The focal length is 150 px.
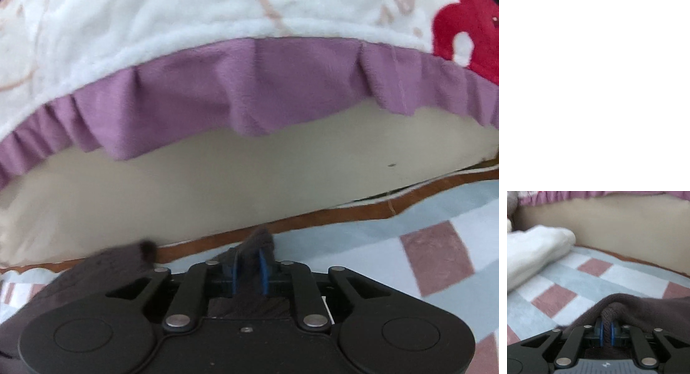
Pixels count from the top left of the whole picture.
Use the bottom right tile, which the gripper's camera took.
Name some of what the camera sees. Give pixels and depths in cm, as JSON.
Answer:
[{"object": "checked bedsheet", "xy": [568, 282], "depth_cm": 32.8}]

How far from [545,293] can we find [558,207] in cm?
30.9

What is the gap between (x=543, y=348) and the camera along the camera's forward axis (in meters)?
0.070

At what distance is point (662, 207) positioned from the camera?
251mm

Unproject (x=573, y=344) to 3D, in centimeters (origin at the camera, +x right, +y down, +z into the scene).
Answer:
(-1.4, 3.4, 7.5)

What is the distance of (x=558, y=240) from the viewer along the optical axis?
1.132ft

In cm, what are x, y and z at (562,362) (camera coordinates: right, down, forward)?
(-1.7, 3.7, 6.1)

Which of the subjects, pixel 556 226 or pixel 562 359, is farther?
pixel 556 226

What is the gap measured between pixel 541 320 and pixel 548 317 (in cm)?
1.3

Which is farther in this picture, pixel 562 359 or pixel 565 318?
pixel 565 318

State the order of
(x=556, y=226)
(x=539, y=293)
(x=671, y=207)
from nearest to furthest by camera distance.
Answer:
(x=671, y=207)
(x=539, y=293)
(x=556, y=226)

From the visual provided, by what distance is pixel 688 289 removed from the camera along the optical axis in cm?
27.6

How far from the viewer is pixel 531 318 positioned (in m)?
0.249

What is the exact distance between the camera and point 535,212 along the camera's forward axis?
53.3 cm

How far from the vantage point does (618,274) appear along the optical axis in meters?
0.334

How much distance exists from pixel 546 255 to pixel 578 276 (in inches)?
3.52

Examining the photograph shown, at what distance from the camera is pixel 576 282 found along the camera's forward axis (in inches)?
12.76

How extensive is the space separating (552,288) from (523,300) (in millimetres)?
72
